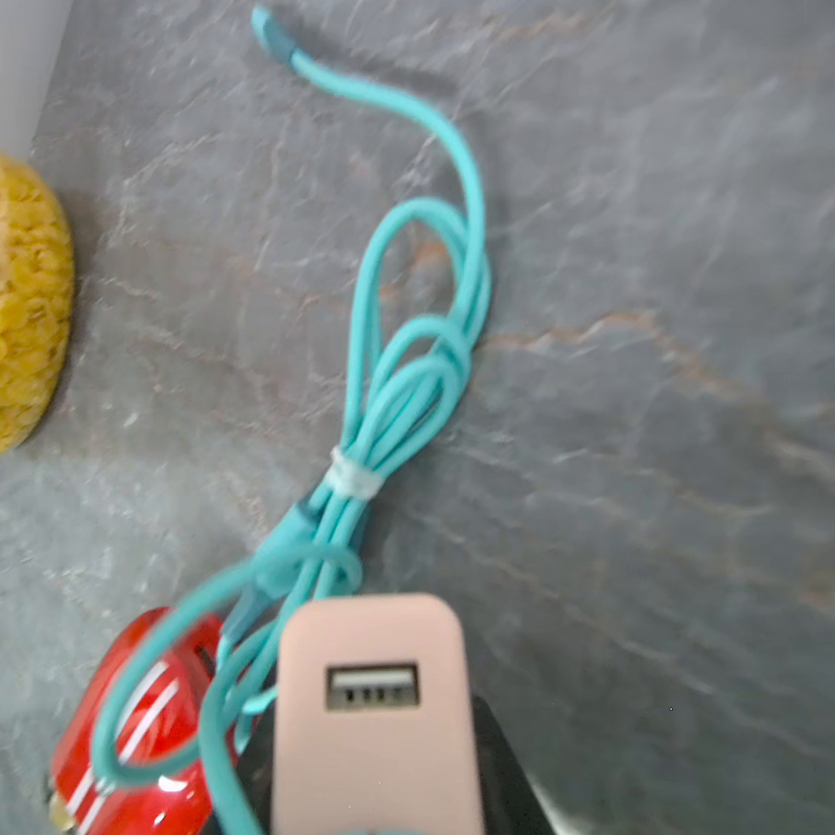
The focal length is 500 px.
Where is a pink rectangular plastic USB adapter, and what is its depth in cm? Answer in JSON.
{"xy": [375, 735], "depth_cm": 6.4}
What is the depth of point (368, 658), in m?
0.067
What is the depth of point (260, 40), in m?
0.160
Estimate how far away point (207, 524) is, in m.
0.162
